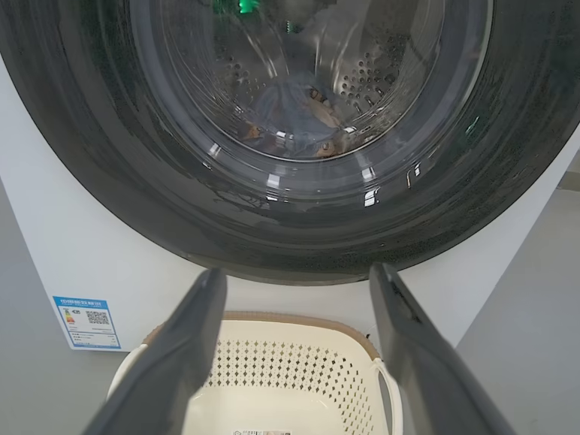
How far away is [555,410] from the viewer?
0.550m

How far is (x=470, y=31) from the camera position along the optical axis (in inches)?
11.52

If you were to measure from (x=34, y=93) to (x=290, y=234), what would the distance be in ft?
0.825

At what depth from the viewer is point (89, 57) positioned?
29.1 cm

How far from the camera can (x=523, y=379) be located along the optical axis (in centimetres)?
59.4

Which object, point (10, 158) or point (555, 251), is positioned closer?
point (10, 158)

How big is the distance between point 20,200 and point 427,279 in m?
0.478

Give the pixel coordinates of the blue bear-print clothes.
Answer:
(298, 122)

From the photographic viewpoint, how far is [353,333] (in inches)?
18.24

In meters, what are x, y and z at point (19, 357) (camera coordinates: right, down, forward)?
(-0.396, 0.207, 0.544)

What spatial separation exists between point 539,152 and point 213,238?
321 mm

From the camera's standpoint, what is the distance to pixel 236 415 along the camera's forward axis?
50.5 centimetres

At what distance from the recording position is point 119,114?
0.318m

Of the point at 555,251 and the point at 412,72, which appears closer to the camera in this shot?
the point at 412,72

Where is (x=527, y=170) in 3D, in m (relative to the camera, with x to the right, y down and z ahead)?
(0.223, -0.043, 0.327)

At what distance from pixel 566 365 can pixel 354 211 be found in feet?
1.870

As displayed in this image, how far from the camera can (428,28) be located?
30.6cm
